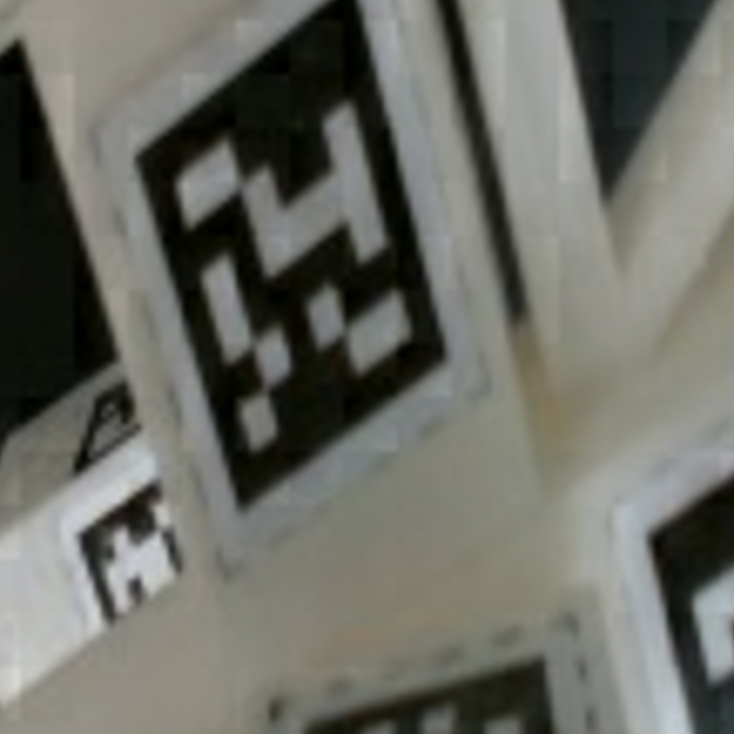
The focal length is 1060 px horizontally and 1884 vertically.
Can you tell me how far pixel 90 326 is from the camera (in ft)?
0.63

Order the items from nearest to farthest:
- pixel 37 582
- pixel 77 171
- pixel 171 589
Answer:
pixel 77 171, pixel 171 589, pixel 37 582

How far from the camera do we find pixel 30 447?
19.0 cm

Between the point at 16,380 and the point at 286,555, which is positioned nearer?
the point at 286,555

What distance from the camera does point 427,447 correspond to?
0.302ft

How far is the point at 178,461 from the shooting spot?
0.302 ft

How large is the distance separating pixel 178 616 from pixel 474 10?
50 mm

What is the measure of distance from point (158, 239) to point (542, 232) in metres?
0.03

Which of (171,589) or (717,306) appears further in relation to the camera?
(171,589)

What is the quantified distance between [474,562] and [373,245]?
18 millimetres

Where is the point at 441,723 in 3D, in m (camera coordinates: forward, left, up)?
(0.082, -0.006, -0.016)

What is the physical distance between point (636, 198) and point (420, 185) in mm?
25

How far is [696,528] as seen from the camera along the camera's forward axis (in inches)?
3.65

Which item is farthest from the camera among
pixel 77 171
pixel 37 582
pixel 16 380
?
pixel 16 380

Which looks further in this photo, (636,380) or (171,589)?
(171,589)

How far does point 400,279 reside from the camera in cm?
8.9

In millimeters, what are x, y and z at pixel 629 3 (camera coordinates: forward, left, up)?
(183, -45, 35)

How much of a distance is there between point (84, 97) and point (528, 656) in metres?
0.04

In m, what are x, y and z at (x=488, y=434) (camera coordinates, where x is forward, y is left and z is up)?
(0.092, -0.010, -0.003)

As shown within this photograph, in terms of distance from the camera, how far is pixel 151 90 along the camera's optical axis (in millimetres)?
86

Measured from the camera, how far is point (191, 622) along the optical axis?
11.2 centimetres

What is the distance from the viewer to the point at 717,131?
0.10 meters

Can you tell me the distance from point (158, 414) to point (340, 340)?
0.053ft
